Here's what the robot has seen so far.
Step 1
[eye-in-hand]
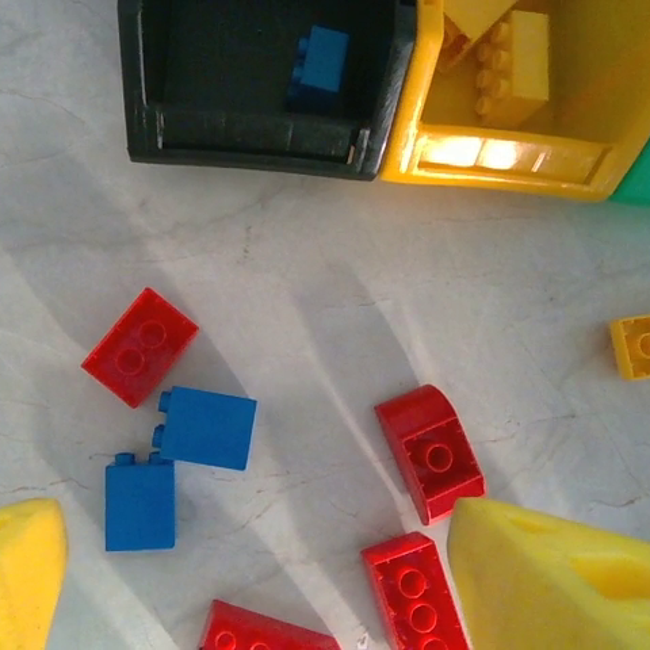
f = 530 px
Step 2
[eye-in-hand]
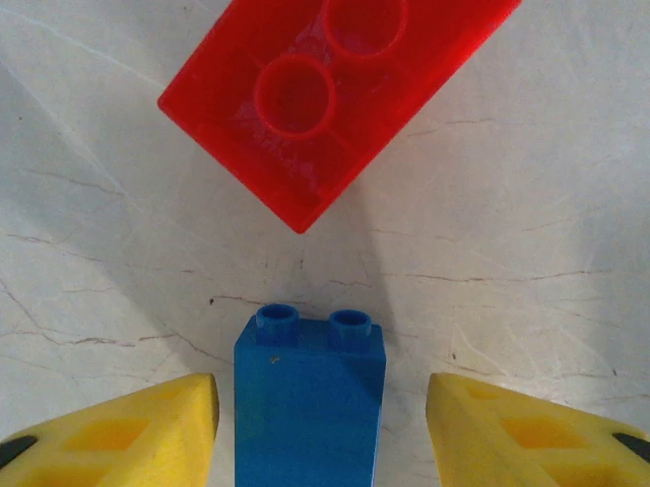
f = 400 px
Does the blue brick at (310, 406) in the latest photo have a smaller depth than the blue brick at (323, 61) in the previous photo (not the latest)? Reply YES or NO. YES
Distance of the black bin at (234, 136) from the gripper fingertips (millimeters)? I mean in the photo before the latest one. 197
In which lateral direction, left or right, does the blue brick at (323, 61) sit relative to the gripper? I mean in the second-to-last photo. right
